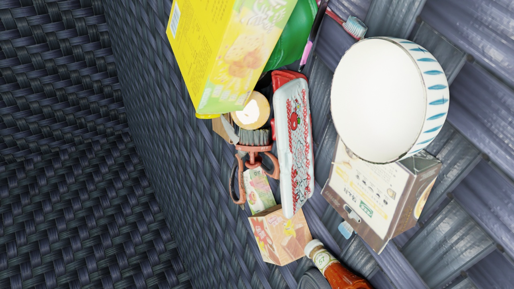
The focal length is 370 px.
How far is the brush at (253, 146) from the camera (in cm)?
63.4
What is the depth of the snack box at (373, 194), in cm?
43.2
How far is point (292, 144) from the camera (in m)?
0.524
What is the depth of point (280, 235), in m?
0.665
